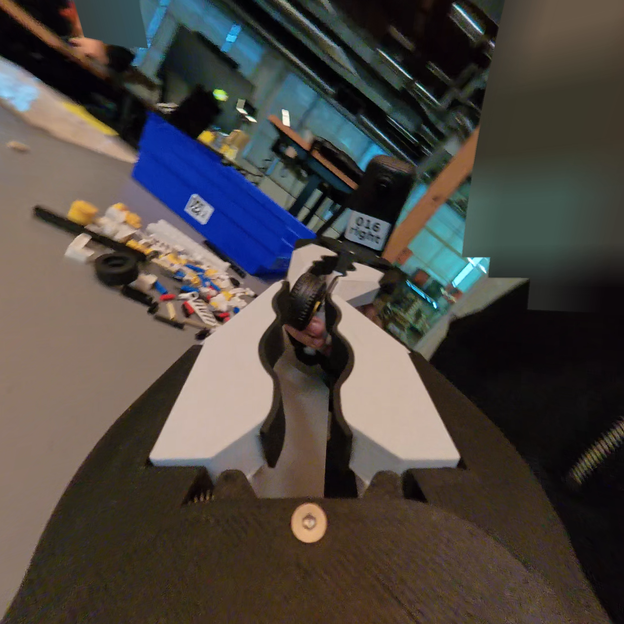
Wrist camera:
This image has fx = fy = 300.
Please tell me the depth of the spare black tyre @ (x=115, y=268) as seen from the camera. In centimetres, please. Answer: Around 23.0cm.
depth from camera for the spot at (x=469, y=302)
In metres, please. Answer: Close to 3.798m.
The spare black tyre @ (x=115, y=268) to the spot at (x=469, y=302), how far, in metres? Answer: Straight line: 4.176m.
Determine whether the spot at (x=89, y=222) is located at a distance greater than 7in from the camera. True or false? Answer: True
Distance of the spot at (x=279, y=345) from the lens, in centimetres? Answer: Depth: 10.5cm.
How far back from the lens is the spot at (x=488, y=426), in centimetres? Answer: The depth is 7.0cm.
